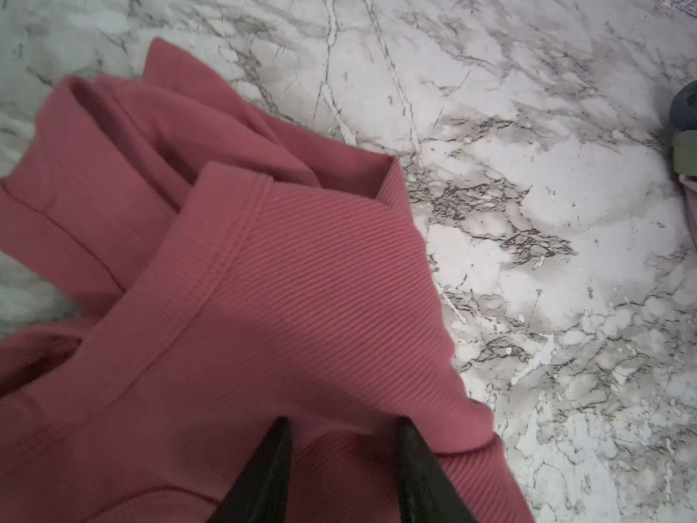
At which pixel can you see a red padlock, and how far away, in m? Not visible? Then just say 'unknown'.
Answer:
unknown
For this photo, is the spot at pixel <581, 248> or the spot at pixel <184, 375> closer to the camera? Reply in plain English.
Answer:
For the spot at pixel <581, 248> versus the spot at pixel <184, 375>, closer to the camera is the spot at pixel <184, 375>.
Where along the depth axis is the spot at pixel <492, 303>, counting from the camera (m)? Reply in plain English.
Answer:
The range from the camera to the spot at pixel <492, 303> is 0.192 m.
